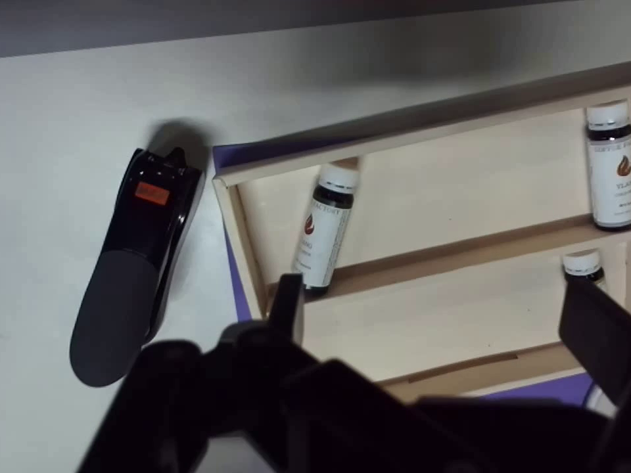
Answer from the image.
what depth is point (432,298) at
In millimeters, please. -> 324 millimeters
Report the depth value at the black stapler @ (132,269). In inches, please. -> 9.5 inches
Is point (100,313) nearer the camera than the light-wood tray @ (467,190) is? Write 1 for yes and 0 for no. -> 1
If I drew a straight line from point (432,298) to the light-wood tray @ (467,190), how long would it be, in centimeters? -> 7.8 centimeters
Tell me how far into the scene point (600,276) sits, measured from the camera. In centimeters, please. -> 29.8 centimeters
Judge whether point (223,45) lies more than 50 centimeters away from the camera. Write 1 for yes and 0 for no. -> 0
